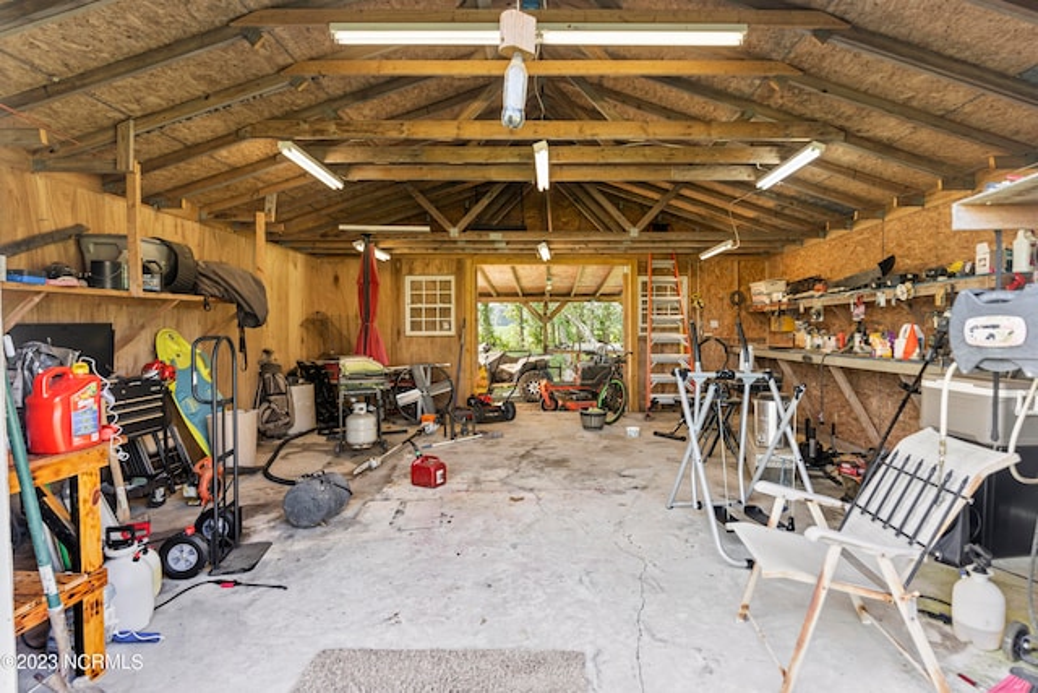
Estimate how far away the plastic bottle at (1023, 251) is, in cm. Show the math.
Edge pixels: (1024, 229), (1021, 272)
Actual span ≈ 28.9 cm
Span in pixels = √((1024 − 1021)² + (272 − 229)²) = 43 px
Focal length ≈ 490 px
Depth = focal length × actual span / span in pixels = 490 × 28.9 / 43 = 329.3 cm
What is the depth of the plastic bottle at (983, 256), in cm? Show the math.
Edge pixels: (982, 241), (982, 275)
Actual span ≈ 25.3 cm
Span in pixels = 275 − 241 = 34 px
Depth = focal length × actual span / span in pixels = 490 × 25.3 / 34 = 364.6 cm
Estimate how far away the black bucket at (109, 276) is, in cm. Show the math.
Edge pixels: (87, 275), (126, 275)
Actual span ≈ 31.7 cm
Span in pixels = 126 − 87 = 39 px
Depth = focal length × actual span / span in pixels = 490 × 31.7 / 39 = 398.3 cm
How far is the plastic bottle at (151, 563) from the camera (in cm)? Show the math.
Edge pixels: (139, 543), (160, 591)
Actual span ≈ 27.6 cm
Span in pixels = √((160 − 139)² + (591 − 543)²) = 52 px
Depth = focal length × actual span / span in pixels = 490 × 27.6 / 52 = 260.1 cm
